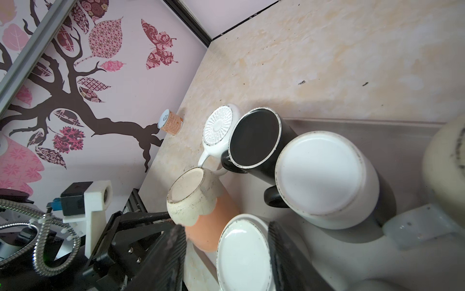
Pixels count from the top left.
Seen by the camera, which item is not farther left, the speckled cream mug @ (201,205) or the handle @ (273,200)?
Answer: The handle
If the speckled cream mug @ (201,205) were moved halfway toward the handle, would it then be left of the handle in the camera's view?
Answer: Yes
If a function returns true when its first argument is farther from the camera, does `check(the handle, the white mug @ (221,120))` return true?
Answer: No
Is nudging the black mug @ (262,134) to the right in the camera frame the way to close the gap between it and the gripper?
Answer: No
